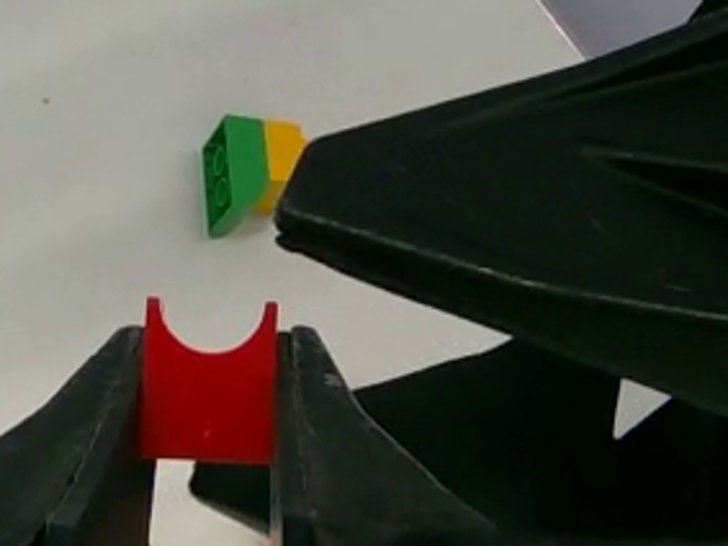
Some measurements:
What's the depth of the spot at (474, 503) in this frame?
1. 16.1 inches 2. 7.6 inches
2
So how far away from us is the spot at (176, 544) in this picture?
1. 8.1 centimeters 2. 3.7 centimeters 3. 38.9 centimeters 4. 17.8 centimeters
3
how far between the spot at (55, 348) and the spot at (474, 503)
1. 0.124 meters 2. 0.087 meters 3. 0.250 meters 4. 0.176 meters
3
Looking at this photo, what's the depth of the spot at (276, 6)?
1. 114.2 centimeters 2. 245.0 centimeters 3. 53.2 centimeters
3
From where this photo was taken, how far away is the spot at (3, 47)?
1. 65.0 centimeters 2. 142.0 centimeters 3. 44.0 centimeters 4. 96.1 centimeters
3
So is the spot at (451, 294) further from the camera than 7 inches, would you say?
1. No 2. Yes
1
